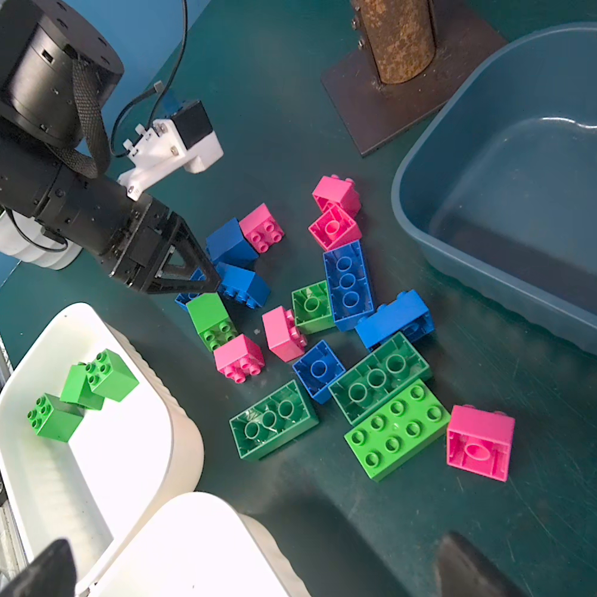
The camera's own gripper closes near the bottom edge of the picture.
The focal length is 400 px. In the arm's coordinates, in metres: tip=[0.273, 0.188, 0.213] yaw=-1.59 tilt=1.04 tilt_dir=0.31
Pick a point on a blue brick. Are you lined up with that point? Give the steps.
Blue brick: at (348, 281)
Going straight down, the gripper lands at: (398, 555)
Gap right in the image ≈ -0.002 m
Gap up in the image ≈ 0.182 m
Image right, in the arm's axes = (cos(yaw), sin(yaw)) = (cos(-1.59), sin(-1.59)) = (-0.019, -1.000)
Image up, in the arm's axes = (-sin(yaw), cos(yaw)) = (1.000, -0.019)
Move = gap right * image right + gap up * image up = -0.002 * (-0.019, -1.000) + 0.182 * (1.000, -0.019) = (0.182, -0.001) m
Target = tip + move = (0.273, 0.188) + (0.182, -0.001) = (0.455, 0.187) m
Distance to move = sqrt(0.182^2 + (-0.001)^2) = 0.182 m
Lined up (within 0.02 m)? 0.182 >= 0.02, so no
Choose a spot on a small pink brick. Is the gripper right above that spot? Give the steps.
Small pink brick: at (285, 338)
Going straight down, the gripper lands at: (398, 555)
Gap right in the image ≈ -0.056 m
Gap up in the image ≈ 0.143 m
Image right, in the arm's axes = (cos(yaw), sin(yaw)) = (cos(-1.59), sin(-1.59)) = (-0.019, -1.000)
Image up, in the arm's axes = (-sin(yaw), cos(yaw)) = (1.000, -0.019)
Move = gap right * image right + gap up * image up = -0.056 * (-0.019, -1.000) + 0.143 * (1.000, -0.019) = (0.144, 0.053) m
Target = tip + move = (0.273, 0.188) + (0.144, 0.053) = (0.417, 0.241) m
Distance to move = sqrt(0.144^2 + 0.053^2) = 0.153 m
Lined up (within 0.02 m)? 0.153 >= 0.02, so no
